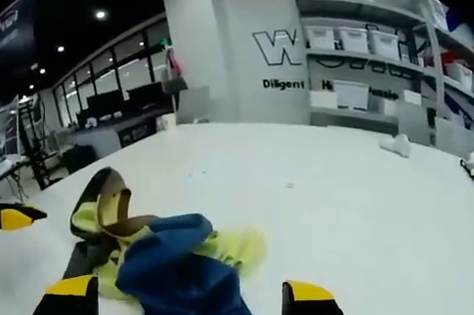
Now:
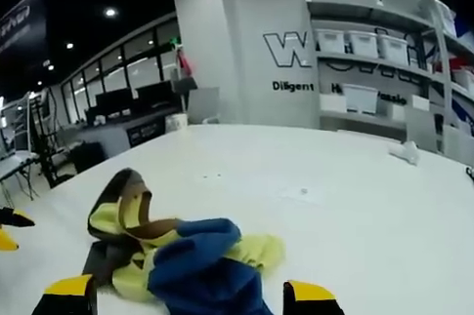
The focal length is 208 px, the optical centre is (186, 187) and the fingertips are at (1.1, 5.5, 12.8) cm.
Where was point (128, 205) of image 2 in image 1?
[107, 203]
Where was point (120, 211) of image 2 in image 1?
[99, 209]
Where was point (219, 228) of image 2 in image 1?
[190, 223]
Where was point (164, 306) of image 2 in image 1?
[139, 304]
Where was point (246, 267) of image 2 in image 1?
[222, 264]
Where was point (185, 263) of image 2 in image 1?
[153, 260]
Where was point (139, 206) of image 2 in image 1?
[117, 204]
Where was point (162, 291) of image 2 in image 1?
[133, 288]
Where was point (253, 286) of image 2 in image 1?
[230, 283]
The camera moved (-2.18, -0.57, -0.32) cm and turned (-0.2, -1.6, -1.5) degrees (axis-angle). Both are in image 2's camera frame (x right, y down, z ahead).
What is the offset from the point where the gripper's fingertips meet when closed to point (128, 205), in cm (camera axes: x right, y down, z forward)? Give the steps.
In image 1: (107, 203)
Lens distortion: too large to triangulate
Estimated depth: about 26.3 cm
Right of the camera: about -7.5 cm
Down from the camera: about 2.3 cm
Offset = (right, down, depth) - fingertips = (-7.5, 2.3, 26.3) - (1.1, 5.5, 12.8) = (-8.6, -3.2, 13.5) cm
If I closed now, would that point be between the fingertips? no
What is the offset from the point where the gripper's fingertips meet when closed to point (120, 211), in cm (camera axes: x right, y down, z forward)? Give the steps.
In image 1: (99, 209)
Lens distortion: too large to triangulate
Estimated depth: about 25.5 cm
Right of the camera: about -8.4 cm
Down from the camera: about 3.0 cm
Offset = (right, down, depth) - fingertips = (-8.4, 3.0, 25.5) - (1.1, 5.5, 12.8) = (-9.5, -2.5, 12.7) cm
If I closed now, would that point be between the fingertips? no
